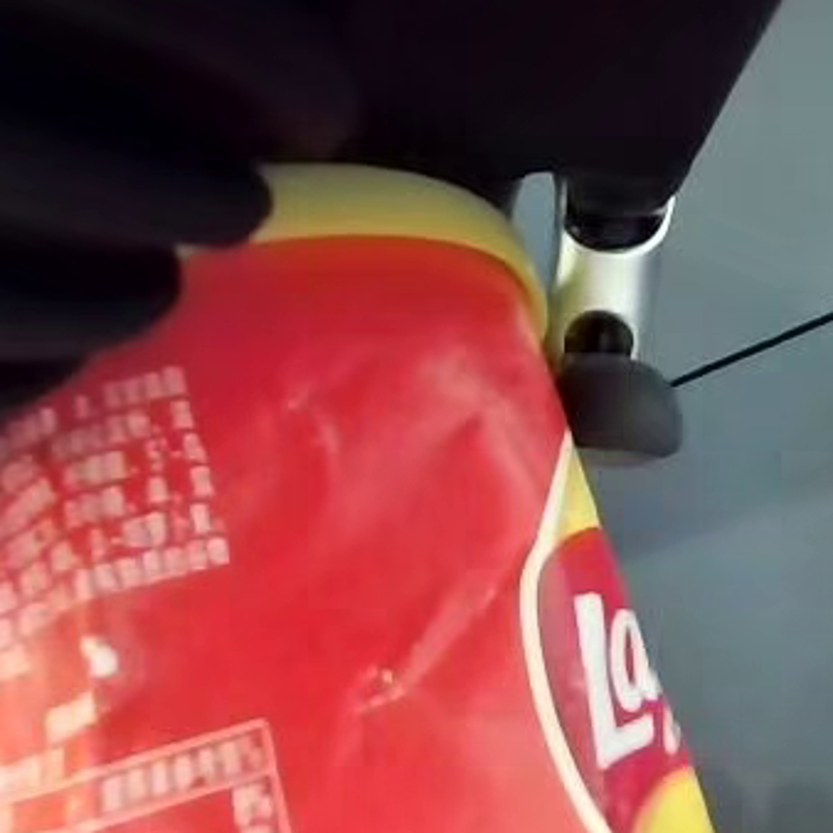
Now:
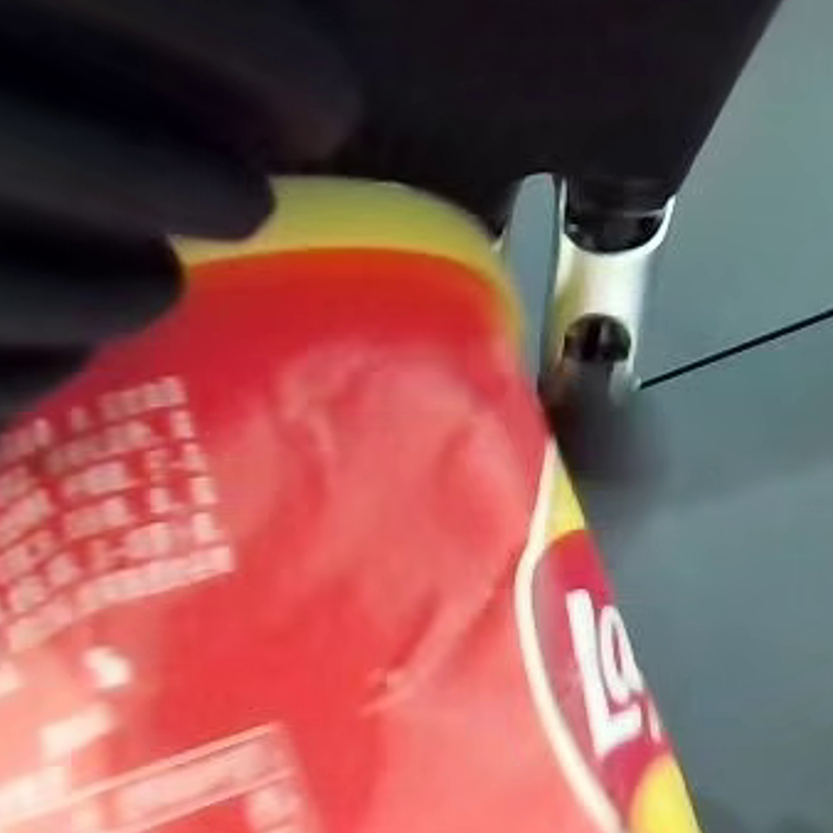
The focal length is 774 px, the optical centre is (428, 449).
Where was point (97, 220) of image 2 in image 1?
on the gripper
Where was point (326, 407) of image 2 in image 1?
moved
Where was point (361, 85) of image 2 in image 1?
on the gripper
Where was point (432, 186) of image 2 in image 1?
on the gripper
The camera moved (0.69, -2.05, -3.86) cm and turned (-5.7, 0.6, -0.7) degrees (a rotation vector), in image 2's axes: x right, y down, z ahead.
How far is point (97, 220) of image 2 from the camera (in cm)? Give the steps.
Match in image 1: it moves with the camera, so can't triangulate
Depth ≈ 5.6 cm
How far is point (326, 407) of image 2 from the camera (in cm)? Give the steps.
Match in image 1: it moved, so can't triangulate
Depth ≈ 7.4 cm
